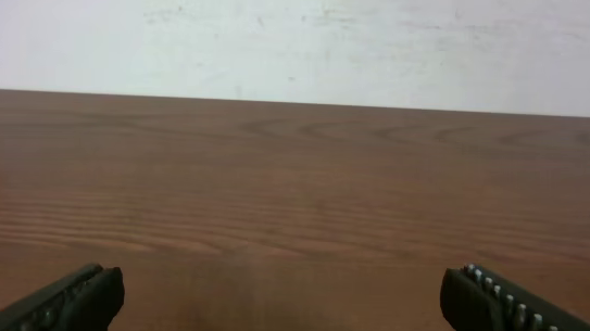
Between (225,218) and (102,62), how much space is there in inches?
15.75

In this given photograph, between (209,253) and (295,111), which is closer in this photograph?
(209,253)

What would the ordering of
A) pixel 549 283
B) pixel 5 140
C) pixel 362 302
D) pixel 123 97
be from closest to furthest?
pixel 362 302, pixel 549 283, pixel 5 140, pixel 123 97

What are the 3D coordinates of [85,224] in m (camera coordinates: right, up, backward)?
(-0.205, -0.057, -0.338)

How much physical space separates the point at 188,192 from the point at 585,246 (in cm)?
41.5

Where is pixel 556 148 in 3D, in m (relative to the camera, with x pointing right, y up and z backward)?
(0.395, 0.026, -0.538)

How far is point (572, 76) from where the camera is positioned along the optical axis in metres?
0.61

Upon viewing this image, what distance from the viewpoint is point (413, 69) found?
0.59 meters

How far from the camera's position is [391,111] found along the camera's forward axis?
0.61 meters

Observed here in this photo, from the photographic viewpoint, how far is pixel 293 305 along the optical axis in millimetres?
281

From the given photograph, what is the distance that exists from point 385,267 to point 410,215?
8.6 cm

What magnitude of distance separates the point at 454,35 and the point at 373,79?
0.14 metres

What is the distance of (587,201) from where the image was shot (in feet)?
1.40

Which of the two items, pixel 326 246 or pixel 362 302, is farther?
pixel 326 246

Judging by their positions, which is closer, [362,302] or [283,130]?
[362,302]

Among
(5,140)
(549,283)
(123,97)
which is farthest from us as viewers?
(123,97)

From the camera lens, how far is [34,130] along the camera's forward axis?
0.48 metres

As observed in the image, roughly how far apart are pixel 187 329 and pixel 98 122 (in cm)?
38.4

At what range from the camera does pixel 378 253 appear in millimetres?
334

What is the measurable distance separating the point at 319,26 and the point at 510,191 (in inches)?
14.01

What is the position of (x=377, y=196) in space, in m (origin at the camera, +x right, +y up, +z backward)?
(0.094, -0.036, -0.407)

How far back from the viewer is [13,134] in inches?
18.59

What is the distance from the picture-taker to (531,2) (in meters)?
0.54
